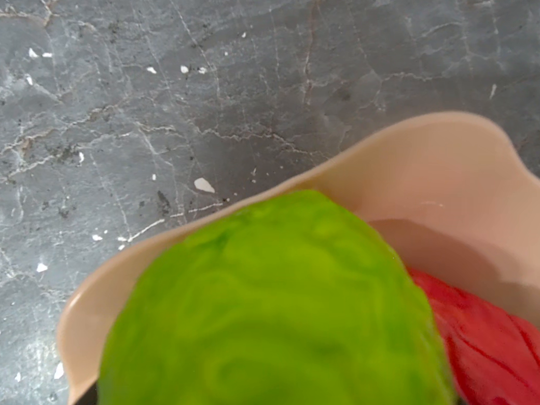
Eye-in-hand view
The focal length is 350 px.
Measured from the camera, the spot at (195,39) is 14.0 cm away.
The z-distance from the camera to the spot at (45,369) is 16.6 cm.
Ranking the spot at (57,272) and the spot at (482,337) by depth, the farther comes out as the spot at (57,272).
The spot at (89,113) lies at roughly 14.4 cm from the camera.
